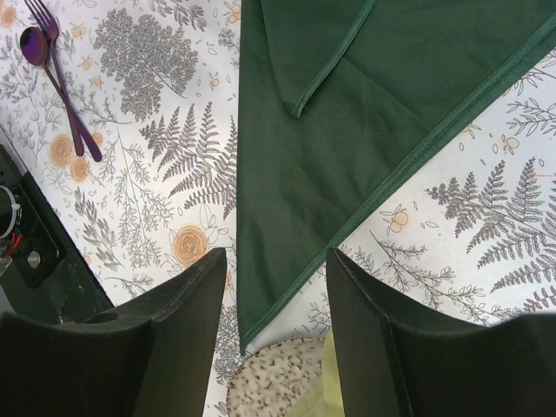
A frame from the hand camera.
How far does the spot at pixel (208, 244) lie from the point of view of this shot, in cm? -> 32.0 centimeters.
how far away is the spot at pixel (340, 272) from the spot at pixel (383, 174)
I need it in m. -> 0.168 meters.
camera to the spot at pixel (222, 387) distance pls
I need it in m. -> 0.308 meters.
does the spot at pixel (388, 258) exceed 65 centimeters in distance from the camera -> No.
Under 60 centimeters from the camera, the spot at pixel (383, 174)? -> Yes.
